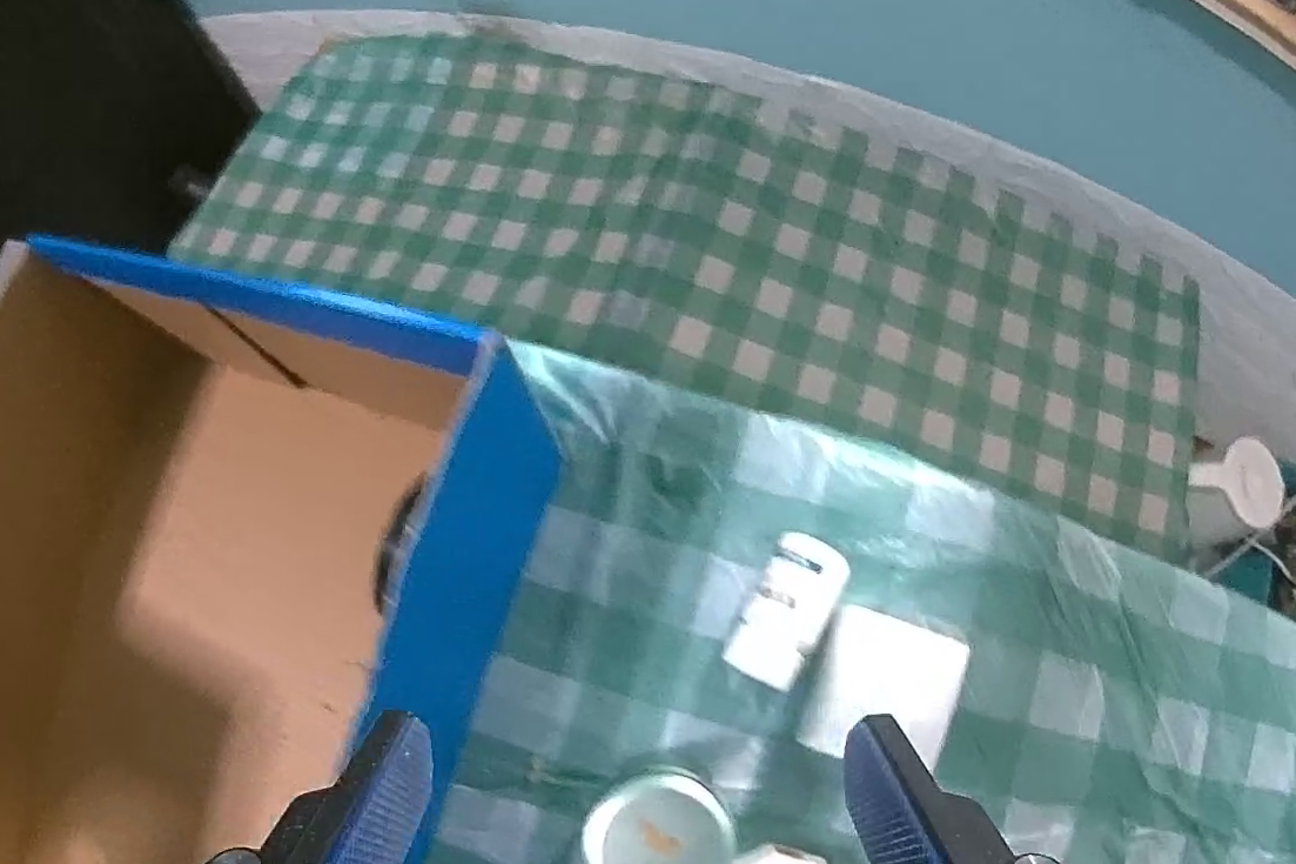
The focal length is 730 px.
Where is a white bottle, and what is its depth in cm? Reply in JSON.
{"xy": [798, 589], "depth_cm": 23.4}
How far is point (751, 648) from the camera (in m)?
0.23
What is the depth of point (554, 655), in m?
0.26
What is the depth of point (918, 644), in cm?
22.8
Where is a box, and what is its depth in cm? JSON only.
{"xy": [133, 636], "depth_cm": 27.2}
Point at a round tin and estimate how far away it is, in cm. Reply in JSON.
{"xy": [662, 838], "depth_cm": 18.8}
